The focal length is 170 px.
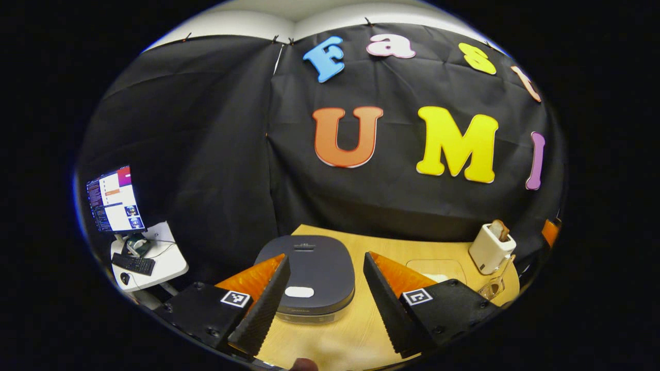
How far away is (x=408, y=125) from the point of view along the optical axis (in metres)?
0.520

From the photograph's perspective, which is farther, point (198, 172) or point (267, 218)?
point (267, 218)

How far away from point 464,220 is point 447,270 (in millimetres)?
234

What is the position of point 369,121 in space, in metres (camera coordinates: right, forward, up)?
(0.164, 0.596, 0.299)

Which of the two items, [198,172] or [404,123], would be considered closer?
[404,123]

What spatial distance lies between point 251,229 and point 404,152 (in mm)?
900

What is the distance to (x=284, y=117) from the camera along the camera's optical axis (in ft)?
2.504

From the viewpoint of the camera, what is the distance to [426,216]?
0.573 m

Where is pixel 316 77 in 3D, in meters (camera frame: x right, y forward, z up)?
(-0.066, 0.665, 0.645)

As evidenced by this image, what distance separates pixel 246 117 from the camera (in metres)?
0.709

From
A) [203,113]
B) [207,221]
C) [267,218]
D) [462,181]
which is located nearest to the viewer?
[462,181]

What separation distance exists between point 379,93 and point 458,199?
0.580 metres

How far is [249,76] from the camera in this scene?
62.5 centimetres

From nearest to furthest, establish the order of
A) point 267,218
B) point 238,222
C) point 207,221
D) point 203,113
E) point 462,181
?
1. point 462,181
2. point 203,113
3. point 207,221
4. point 238,222
5. point 267,218

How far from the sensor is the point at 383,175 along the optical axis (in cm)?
61.1

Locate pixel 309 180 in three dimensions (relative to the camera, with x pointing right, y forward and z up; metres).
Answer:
(-0.090, 0.743, 0.034)

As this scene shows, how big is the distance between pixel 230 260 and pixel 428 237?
111.0 centimetres

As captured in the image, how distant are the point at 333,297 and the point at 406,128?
2.062 feet

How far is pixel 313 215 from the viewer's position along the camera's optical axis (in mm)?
813

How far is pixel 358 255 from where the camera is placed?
0.573 metres

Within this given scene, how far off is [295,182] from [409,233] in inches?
24.17

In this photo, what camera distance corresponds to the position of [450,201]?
513 millimetres

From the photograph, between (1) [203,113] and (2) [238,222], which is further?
(2) [238,222]
